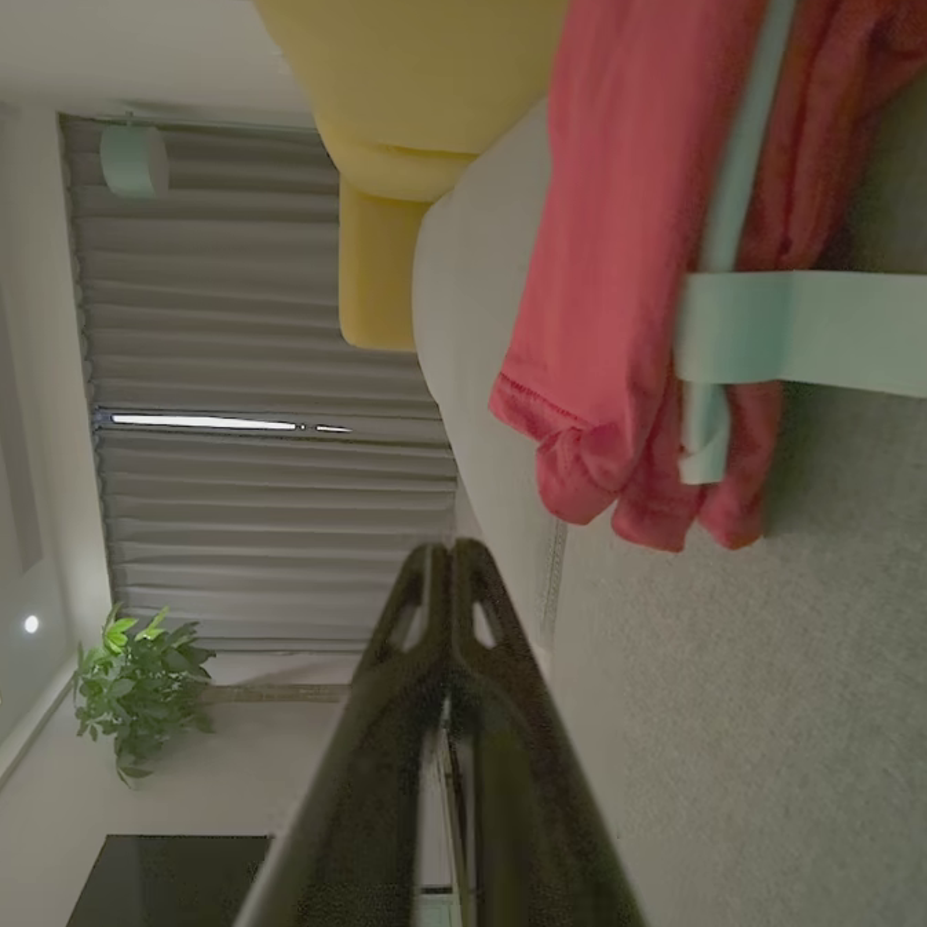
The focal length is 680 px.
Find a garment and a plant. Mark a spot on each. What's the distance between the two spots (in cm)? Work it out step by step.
Garment: pixel (664, 17), depth ≈ 15.2 cm
Plant: pixel (143, 678), depth ≈ 329.8 cm
Gap in the image plane ≈ 177.8 cm
Depth gap = 329.8 − 15.2 = 314.6 cm
Straight-line distance = √(gap in the image plane² + depth gap²) = √(177.8² + 314.6²) = 361.4 cm
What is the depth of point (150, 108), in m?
2.915
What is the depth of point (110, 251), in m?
3.397
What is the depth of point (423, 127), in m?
1.181
